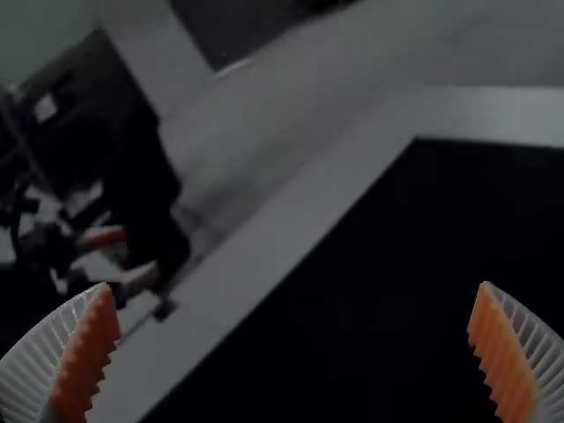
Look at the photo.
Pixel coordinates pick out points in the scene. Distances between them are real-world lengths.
Distance of the spot at pixel (420,105) relative to the spot at pixel (290,233)? Answer: Around 50.5 cm.
The spot at pixel (282,219) and the spot at pixel (219,319): distance? Answer: Around 27.1 cm.
is the spot at pixel (357,133) closer than 70 cm to the camera
(Y/N) Answer: N.
Of the spot at pixel (290,233) and the spot at pixel (447,103), which lies nearer to the camera? Answer: The spot at pixel (290,233).
For the spot at pixel (420,105) and the spot at pixel (282,219), which is farther from the camera? Answer: The spot at pixel (420,105).
What's the camera's distance to the spot at pixel (219,319)? Answer: Around 78.6 cm.
In this picture, how far from the camera is the spot at pixel (364,142)? Answer: Around 110.4 cm.
